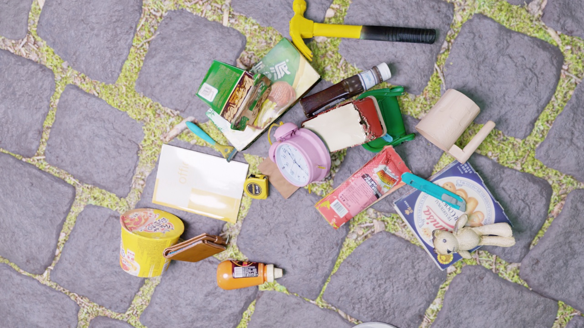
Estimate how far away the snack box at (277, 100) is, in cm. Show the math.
Edges: (221, 132), (303, 56)
Actual size across the view ~ 23.9 cm
Size in pixels = sqrt((303 - 221)**2 + (132 - 56)**2) = 112 px
Focal length ~ 420 px
Distance = focal length * actual size / size in pixels = 420 * 23.9 / 112 = 89.6 cm
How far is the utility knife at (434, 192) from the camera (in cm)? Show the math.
Edges: (402, 174), (466, 207)
Actual size across the view ~ 15.0 cm
Size in pixels = sqrt((466 - 402)**2 + (207 - 174)**2) = 72 px
Distance = focal length * actual size / size in pixels = 420 * 15.0 / 72 = 87.5 cm
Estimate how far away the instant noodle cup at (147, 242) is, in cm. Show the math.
Edges: (149, 208), (149, 277)
Actual size across the view ~ 15.7 cm
Size in pixels = 277 - 208 = 69 px
Distance = focal length * actual size / size in pixels = 420 * 15.7 / 69 = 95.6 cm
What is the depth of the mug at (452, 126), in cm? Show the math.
Edges: (432, 106), (480, 144)
Actual size across the view ~ 12.5 cm
Size in pixels = sqrt((480 - 432)**2 + (144 - 106)**2) = 61 px
Distance = focal length * actual size / size in pixels = 420 * 12.5 / 61 = 86.1 cm
